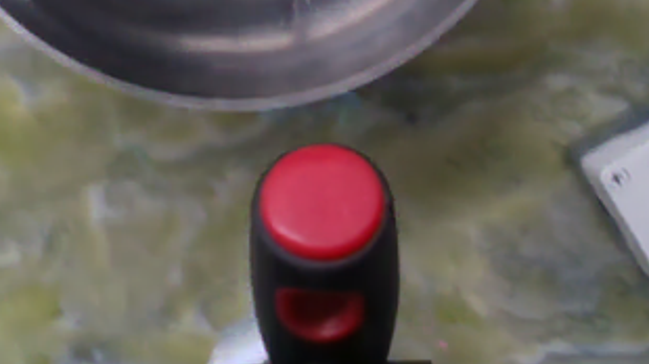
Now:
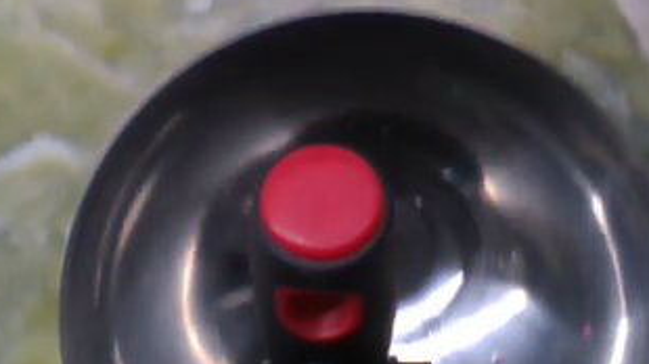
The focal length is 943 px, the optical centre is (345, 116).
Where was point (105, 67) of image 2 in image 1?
out of view
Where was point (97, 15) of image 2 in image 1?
out of view
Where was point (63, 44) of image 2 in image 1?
out of view
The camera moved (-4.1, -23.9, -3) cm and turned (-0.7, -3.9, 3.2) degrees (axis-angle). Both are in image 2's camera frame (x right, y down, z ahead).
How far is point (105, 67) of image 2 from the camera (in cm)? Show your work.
Match in image 1: out of view, so can't triangulate
Estimated depth: about 54.2 cm
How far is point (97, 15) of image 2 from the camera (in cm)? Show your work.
Match in image 1: out of view, so can't triangulate
Estimated depth: about 53.8 cm
